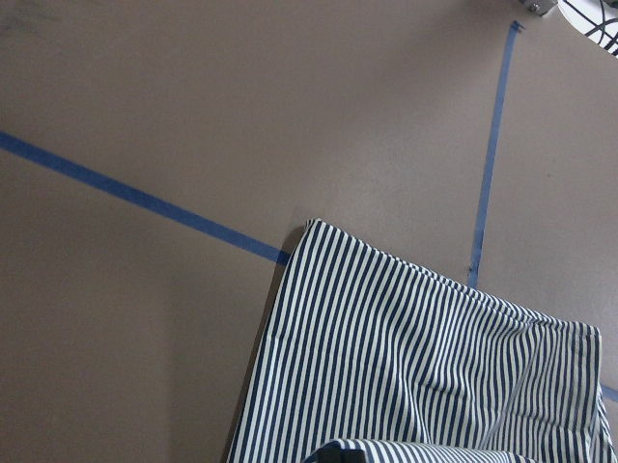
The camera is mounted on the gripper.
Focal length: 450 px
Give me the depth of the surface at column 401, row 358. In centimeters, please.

33.6 centimeters

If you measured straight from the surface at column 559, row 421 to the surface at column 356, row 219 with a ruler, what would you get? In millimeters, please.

242 millimeters

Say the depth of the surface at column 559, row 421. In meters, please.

0.376 meters

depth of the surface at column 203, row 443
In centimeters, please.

27.8 centimeters

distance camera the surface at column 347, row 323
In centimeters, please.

32.9 centimeters

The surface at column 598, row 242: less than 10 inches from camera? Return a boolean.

false

